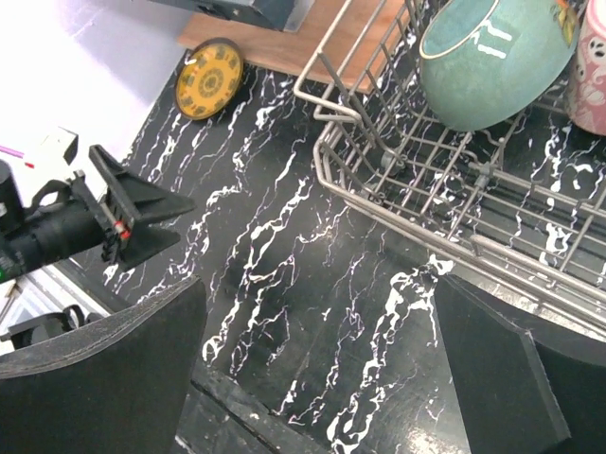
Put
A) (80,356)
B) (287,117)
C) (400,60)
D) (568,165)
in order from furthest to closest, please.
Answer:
1. (287,117)
2. (400,60)
3. (568,165)
4. (80,356)

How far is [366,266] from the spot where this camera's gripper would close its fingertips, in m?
0.354

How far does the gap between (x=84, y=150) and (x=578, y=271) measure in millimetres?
813

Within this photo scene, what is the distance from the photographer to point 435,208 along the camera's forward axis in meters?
0.480

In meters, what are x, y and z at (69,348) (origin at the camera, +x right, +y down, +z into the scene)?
(-0.046, 0.024, 0.084)

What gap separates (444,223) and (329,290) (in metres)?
0.161

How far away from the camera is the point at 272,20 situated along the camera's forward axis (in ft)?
1.131

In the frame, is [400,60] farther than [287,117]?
No

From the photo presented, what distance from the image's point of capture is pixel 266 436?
0.489m

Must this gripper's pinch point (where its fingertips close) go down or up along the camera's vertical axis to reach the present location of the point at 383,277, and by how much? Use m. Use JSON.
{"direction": "down", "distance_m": 0.039}

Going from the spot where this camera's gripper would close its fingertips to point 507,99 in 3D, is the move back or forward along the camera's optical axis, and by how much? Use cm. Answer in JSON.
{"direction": "forward", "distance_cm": 21.2}

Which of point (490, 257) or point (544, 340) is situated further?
point (490, 257)

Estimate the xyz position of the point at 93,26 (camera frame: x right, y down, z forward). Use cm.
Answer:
(-35.8, -34.3, 72.2)

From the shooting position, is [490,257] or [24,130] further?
[24,130]

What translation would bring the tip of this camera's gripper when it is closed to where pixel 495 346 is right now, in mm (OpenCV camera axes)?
(39, 8, -54)

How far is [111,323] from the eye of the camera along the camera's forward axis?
100mm

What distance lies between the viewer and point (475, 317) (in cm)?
10.8

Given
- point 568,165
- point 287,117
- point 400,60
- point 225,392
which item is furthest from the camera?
point 287,117

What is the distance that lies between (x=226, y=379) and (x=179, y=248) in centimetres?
21.8

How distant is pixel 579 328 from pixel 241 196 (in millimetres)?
455

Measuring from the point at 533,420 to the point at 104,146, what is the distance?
2.863 feet

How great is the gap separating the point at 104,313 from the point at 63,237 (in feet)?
0.983

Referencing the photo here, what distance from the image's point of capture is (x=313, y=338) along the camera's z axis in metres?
0.497

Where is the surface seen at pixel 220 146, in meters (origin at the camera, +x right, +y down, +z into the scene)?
(-0.133, -0.131, 0.674)

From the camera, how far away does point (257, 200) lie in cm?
60.4

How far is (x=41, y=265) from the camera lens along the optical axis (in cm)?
40.8

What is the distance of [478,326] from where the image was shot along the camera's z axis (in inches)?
4.17
